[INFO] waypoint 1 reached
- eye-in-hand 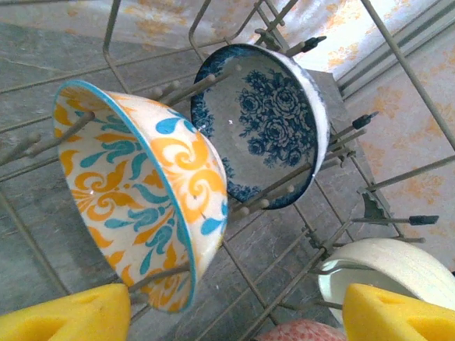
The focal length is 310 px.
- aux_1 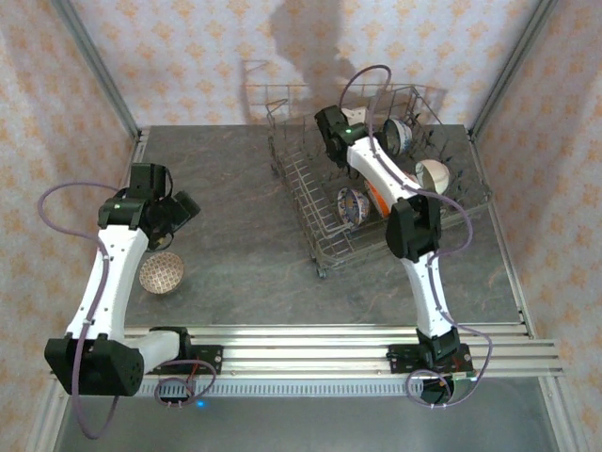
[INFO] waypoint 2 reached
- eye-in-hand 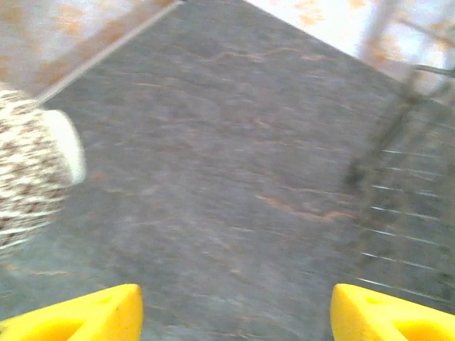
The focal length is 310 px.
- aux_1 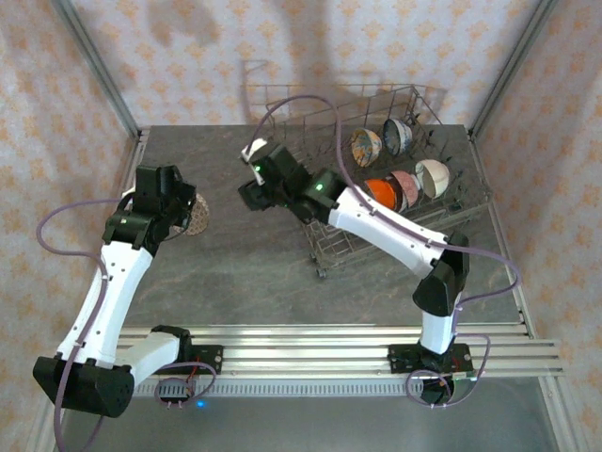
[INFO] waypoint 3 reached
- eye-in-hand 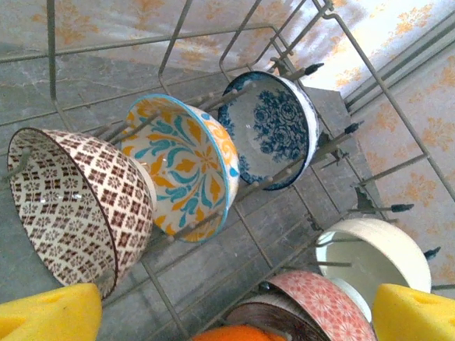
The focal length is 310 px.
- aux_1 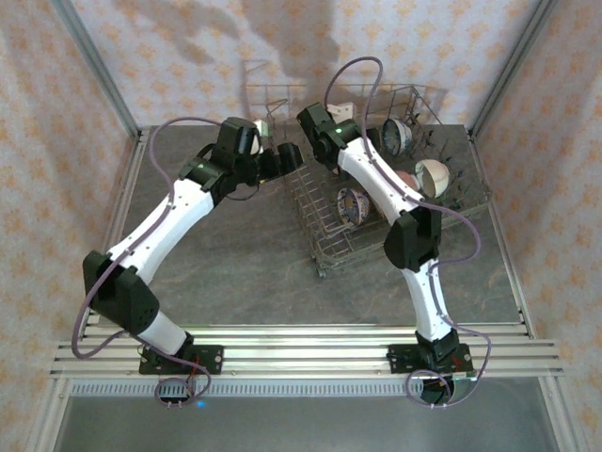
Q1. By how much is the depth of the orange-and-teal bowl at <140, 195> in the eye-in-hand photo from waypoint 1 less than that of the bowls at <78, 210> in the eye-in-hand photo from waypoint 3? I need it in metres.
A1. 0.041 meters.

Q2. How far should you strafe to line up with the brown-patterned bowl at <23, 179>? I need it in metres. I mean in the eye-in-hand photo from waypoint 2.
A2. Left: 0.113 meters.

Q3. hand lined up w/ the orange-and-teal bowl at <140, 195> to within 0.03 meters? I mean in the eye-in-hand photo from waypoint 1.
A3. No.

